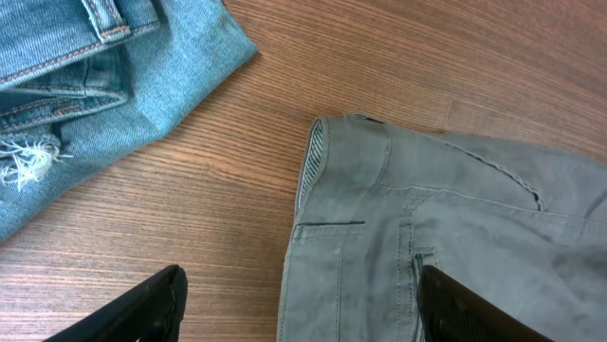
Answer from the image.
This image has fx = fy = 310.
[request] Need the farther of the spot at pixel [129, 276] and the spot at pixel [104, 34] from the camera.
[reply] The spot at pixel [129, 276].
[request] Is the spot at pixel [73, 297] nearer to the camera than the spot at pixel [520, 172], or the other way round?
[reply] The spot at pixel [73, 297].
[request] Measure the straight-line distance from the spot at pixel [355, 281] to the spot at pixel [520, 172].
[reply] 17.3 cm.
[request] the depth at the spot at pixel [312, 298]?
[reply] 21.8 cm.
[request] What's the z-distance of the spot at pixel [72, 206] from the camera?
[reply] 17.5 cm.
